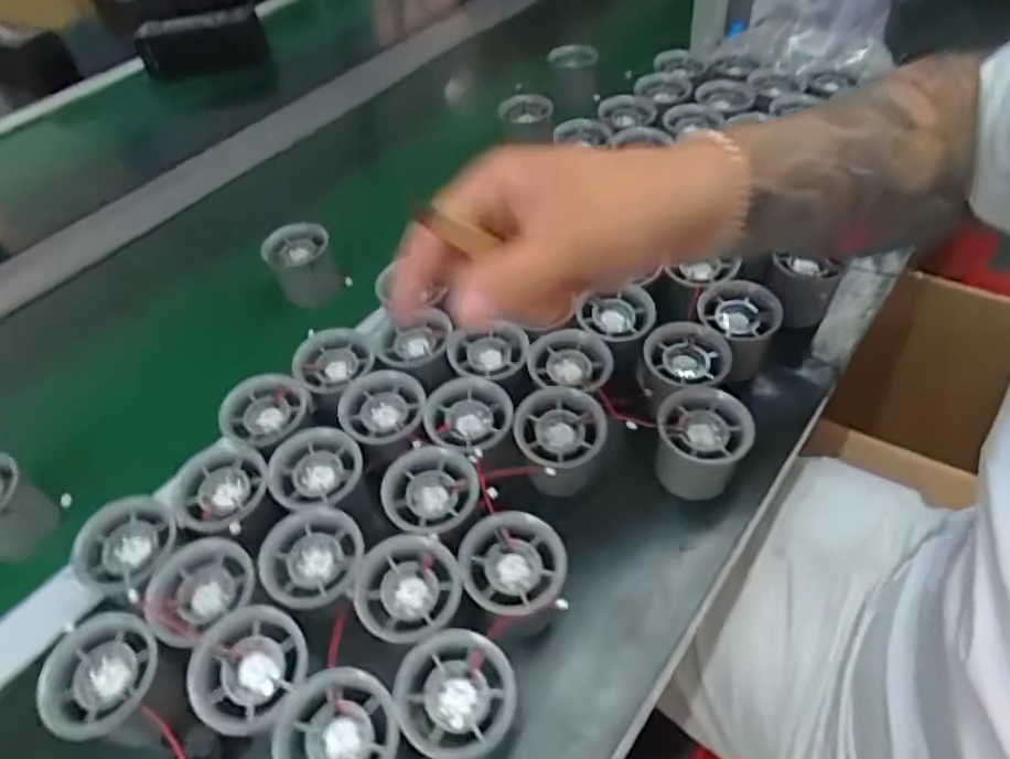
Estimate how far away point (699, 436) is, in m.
0.393
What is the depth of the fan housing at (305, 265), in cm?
57.8
